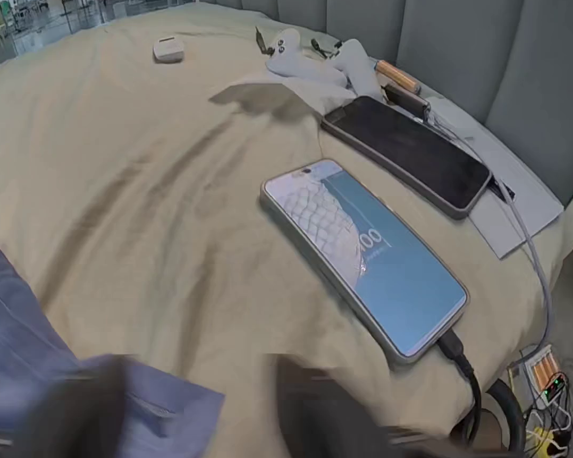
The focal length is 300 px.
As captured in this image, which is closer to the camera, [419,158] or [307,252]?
[307,252]

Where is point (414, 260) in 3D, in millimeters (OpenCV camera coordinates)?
(85, 20, 190)

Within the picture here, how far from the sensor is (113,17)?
2.477 meters

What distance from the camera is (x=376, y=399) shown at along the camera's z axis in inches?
5.41

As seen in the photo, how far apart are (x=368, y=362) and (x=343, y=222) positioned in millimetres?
92

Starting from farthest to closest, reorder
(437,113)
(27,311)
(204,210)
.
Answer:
(437,113) > (204,210) > (27,311)

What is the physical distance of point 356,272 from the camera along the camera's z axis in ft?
0.590

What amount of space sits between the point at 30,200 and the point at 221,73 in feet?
0.945

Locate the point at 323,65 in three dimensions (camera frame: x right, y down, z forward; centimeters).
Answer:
(5.8, -20.6, 35.4)

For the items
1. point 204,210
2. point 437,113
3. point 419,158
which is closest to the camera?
point 204,210

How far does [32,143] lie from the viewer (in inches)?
9.47

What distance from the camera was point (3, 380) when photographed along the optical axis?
93 millimetres

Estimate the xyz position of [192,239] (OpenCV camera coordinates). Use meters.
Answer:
(-0.059, 0.007, 0.185)

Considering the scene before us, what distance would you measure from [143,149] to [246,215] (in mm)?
123

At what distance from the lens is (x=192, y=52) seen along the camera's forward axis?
0.419 meters

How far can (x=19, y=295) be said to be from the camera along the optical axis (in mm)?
129

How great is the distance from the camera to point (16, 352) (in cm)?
10.8

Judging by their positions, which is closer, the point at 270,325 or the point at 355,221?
the point at 270,325

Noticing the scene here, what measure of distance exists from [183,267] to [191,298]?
2.2cm

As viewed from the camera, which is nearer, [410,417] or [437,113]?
[410,417]

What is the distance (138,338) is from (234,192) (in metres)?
0.123

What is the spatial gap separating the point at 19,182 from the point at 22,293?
141mm

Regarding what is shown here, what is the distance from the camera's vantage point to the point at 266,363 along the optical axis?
14.3 cm
